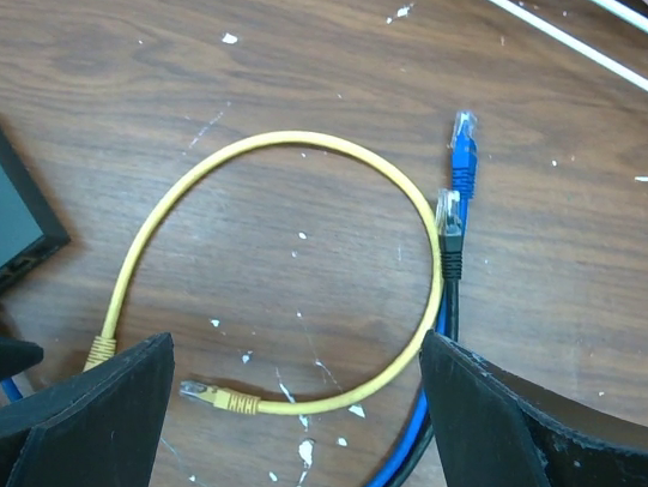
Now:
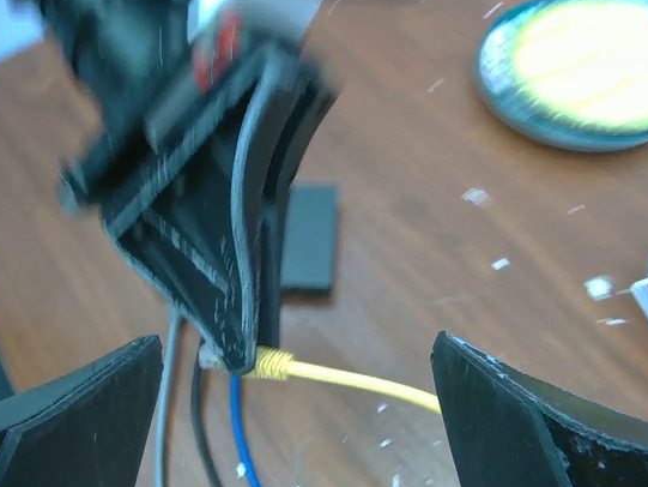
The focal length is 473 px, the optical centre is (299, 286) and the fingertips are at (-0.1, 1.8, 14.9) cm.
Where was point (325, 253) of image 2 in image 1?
[11, 195]
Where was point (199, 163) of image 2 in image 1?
out of view
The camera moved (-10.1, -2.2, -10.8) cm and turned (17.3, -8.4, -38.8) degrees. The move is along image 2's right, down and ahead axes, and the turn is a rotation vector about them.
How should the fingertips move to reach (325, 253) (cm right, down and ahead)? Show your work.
Same point in image 1: (11, 195)
Lens distortion: small
Without the rotation = (11, 195) rotated by (-17.3, 8.4, 38.8) degrees = (169, 210)
Parallax in x = 169 - 325 = -156 px
Pixels from centre = 169 - 299 = -130 px
Depth = (focal length × move right - pixels from centre × move ahead) / parallax = (473 × (-10.1) - (-130) × (-10.8)) / (-156) = (-4777.3 - 1404) / (-156) = -6181.3 / (-156) = 39.6 cm
Right of the camera = (x - centre x) × depth / focal length = (325 - 299) × 39.6 / 473 = 2.2 cm
Down from the camera = (y - centre y) × depth / focal length = (253 - 286) × 39.6 / 473 = -2.8 cm
From the fingertips = (right, down, depth) - fingertips = (2.2, -2.8, 39.6) - (-0.1, 1.8, 14.9) = (2.3, -4.6, 24.7) cm
Between the fingers? no
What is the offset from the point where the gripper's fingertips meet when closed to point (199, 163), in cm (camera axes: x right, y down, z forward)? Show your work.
Same point in image 1: out of view, so can't triangulate
Depth by eye ≈ 16.7 cm
Right of the camera = (x - centre x) × depth / focal length = (199 - 299) × 16.7 / 473 = -3.5 cm
Down from the camera = (y - centre y) × depth / focal length = (163 - 286) × 16.7 / 473 = -4.3 cm
From the fingertips = (right, down, depth) - fingertips = (-3.5, -4.3, 16.7) - (-0.1, 1.8, 14.9) = (-3.4, -6.1, 1.8) cm
Between the fingers? no
